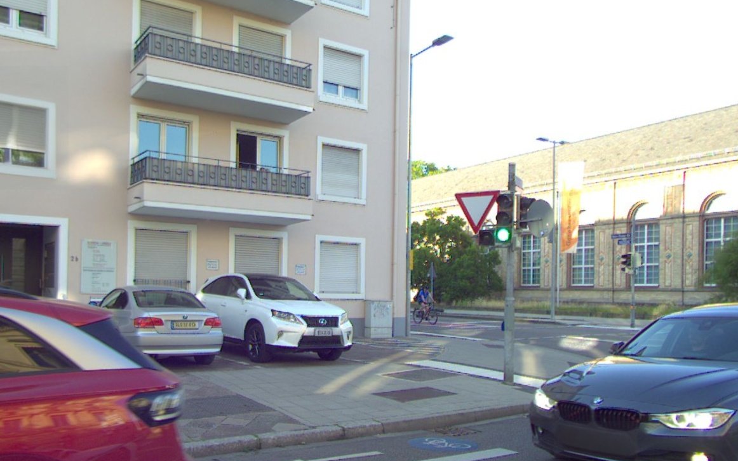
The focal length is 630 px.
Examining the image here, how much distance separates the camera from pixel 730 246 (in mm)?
37665

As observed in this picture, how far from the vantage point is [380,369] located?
10.9 meters

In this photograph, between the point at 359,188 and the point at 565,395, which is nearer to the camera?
the point at 565,395

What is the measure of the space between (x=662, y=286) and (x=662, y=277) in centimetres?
61

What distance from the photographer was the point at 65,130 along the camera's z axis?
1345cm

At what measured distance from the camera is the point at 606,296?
160ft

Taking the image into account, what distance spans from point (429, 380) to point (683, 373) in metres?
5.10

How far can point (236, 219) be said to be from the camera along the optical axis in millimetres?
16051

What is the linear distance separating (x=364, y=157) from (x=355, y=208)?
4.95ft

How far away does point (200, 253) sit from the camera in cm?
1535

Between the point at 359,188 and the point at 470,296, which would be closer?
the point at 359,188

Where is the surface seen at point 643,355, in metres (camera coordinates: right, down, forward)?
(2.54, 1.15, 6.23)

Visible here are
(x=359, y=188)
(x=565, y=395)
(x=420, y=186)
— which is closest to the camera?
(x=565, y=395)

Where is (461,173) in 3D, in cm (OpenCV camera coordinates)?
(941, -563, 6848)

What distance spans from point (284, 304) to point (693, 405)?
7.36m

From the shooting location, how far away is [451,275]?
179 ft

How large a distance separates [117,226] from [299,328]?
579 centimetres

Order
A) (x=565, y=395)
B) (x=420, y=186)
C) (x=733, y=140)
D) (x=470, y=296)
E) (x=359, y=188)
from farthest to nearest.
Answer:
(x=420, y=186) > (x=470, y=296) > (x=733, y=140) > (x=359, y=188) > (x=565, y=395)

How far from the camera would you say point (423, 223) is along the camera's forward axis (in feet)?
185

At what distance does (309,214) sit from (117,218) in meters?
5.40

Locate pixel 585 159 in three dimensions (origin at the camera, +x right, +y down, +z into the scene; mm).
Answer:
(17050, -5369, 53796)

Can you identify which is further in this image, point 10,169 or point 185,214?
point 185,214

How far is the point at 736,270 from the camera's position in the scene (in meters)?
36.7
